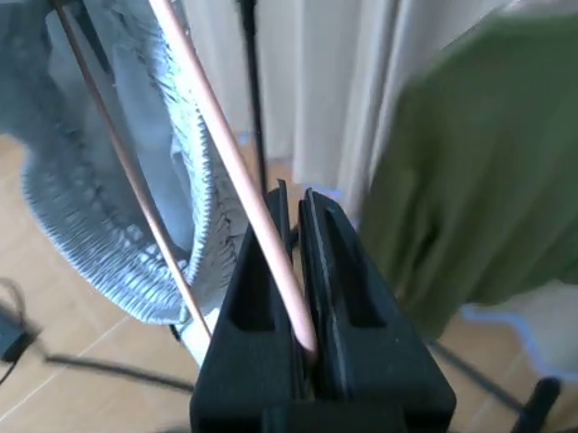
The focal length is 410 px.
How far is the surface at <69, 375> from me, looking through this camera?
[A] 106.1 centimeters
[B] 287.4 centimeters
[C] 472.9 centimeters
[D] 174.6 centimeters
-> A
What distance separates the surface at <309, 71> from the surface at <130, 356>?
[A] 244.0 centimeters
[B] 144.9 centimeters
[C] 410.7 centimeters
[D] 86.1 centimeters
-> D
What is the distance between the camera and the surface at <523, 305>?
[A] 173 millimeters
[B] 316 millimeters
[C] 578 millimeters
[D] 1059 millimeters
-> D
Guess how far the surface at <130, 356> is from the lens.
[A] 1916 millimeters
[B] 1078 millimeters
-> B
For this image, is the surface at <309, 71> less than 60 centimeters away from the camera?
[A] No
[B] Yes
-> A
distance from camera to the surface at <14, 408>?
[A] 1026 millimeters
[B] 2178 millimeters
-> A
